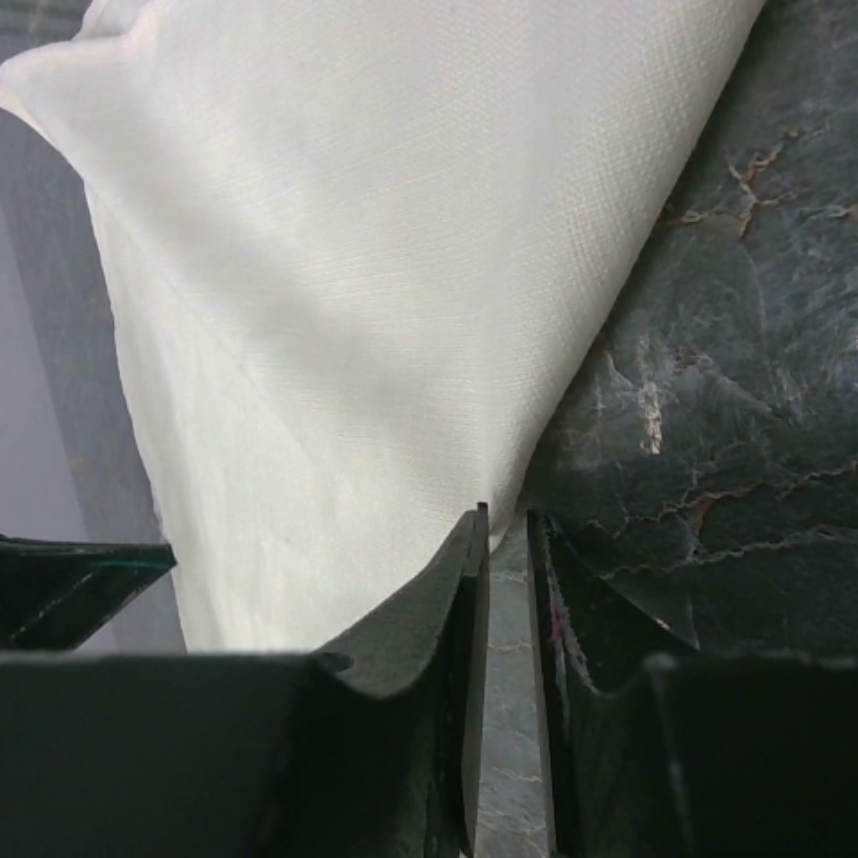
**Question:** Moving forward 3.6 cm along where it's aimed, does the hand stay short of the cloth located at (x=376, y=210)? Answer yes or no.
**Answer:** Yes

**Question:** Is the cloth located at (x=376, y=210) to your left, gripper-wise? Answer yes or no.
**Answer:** Yes

